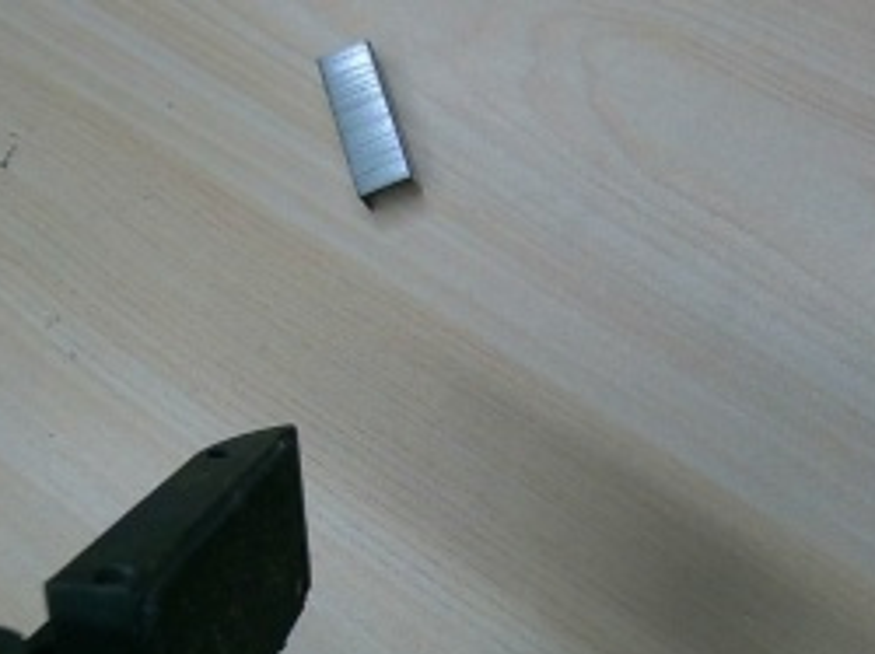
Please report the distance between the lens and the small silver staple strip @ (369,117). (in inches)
6.5 inches
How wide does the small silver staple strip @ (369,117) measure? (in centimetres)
1.3 centimetres
